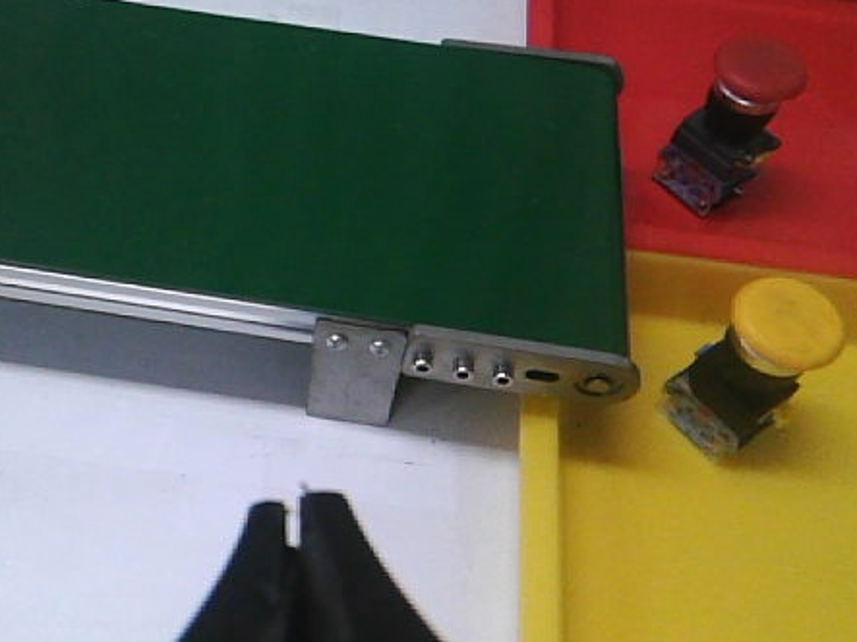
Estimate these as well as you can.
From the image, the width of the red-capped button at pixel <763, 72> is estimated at 3.6 centimeters.
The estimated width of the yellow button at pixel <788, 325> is 3.7 centimeters.
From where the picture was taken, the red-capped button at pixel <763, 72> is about 39.9 centimeters away.
